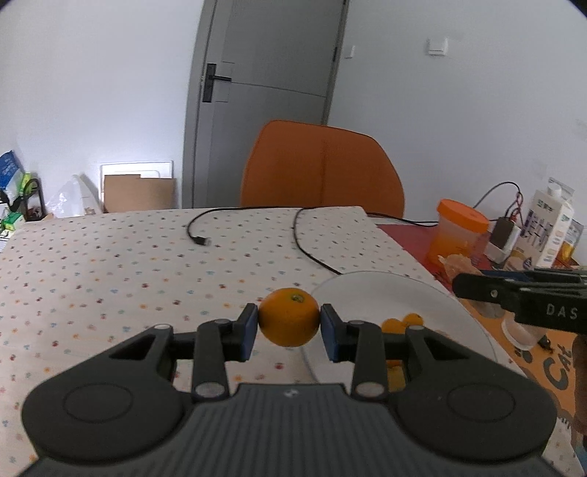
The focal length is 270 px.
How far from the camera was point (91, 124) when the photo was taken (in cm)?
115.2

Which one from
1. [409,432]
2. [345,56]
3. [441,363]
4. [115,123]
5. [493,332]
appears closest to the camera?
[409,432]

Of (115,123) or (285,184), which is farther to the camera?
(115,123)

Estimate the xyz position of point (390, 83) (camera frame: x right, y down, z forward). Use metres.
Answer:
(0.476, -0.773, 1.082)

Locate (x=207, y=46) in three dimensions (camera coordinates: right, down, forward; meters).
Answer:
(-0.463, -1.103, 1.169)

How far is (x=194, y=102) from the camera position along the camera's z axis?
1.322 meters

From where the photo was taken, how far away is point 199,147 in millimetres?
1468

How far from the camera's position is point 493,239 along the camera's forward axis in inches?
19.93

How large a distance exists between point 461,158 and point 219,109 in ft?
4.167

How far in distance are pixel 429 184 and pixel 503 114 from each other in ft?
1.431

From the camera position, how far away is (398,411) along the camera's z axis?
49 millimetres

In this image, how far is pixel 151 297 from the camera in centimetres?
26.0

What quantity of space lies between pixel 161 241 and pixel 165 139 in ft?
4.317

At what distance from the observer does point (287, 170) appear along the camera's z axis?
2.196 ft

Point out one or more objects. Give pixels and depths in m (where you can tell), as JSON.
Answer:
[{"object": "dotted tablecloth", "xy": [128, 264], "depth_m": 0.298}, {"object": "glass plate", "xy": [367, 290]}]

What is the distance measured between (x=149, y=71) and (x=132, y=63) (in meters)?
0.128

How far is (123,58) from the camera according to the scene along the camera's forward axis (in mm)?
1033

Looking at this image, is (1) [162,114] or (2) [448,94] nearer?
(2) [448,94]
